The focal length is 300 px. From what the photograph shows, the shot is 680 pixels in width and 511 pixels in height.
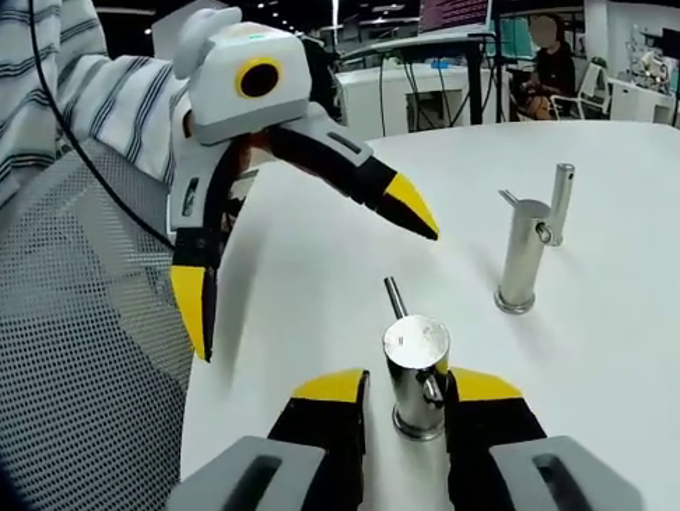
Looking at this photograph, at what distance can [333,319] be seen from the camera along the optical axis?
0.179m

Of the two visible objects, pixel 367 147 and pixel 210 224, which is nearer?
pixel 210 224

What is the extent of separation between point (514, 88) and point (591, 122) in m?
1.783

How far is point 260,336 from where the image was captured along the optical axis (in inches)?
7.06

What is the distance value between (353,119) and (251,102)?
183.6 centimetres

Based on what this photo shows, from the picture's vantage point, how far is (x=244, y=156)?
194 millimetres

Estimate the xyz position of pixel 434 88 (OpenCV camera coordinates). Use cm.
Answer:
(55.6, -104.4, 157.8)

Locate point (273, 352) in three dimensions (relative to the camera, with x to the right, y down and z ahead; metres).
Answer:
(-0.041, 0.057, 0.168)

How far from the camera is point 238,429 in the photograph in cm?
13.0

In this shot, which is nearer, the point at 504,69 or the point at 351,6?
the point at 504,69

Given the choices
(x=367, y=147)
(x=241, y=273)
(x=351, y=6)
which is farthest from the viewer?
(x=351, y=6)

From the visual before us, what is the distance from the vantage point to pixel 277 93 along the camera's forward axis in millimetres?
152

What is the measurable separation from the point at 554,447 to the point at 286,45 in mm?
198

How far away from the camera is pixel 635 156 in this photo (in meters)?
0.274

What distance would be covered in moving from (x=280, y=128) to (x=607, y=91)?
3.572 m

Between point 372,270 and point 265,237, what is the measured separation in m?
0.122

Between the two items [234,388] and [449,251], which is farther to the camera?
[449,251]

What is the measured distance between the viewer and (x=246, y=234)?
0.951ft

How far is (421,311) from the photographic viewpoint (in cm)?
16.8

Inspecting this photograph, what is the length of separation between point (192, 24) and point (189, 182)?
96 millimetres

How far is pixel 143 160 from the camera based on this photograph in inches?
8.72

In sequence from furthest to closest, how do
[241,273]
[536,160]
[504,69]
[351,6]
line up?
[351,6] → [504,69] → [536,160] → [241,273]

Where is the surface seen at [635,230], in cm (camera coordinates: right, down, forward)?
(25.7, -1.9, 16.3)
